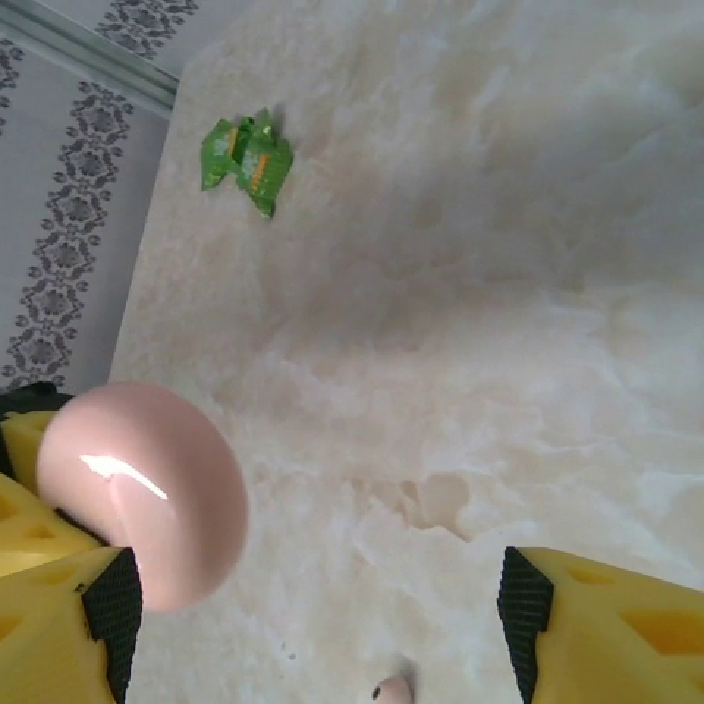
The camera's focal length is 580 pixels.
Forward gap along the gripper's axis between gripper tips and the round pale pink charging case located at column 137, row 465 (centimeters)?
1.8
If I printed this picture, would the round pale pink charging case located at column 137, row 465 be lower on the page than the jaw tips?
no
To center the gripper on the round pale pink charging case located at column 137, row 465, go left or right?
left
